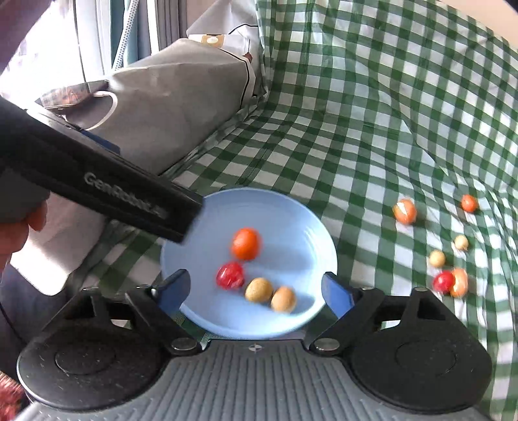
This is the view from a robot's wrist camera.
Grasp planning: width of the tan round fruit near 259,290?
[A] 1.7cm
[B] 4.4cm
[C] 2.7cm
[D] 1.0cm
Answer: [C] 2.7cm
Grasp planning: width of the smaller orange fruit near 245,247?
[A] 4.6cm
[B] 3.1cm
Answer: [B] 3.1cm
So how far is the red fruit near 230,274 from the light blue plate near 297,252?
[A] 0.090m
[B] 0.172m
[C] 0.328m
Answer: [A] 0.090m
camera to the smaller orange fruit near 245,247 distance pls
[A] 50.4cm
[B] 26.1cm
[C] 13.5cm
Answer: [B] 26.1cm
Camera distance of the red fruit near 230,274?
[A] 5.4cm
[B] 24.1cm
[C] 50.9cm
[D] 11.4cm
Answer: [B] 24.1cm
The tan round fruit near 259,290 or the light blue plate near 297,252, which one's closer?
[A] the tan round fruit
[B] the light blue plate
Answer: [A] the tan round fruit
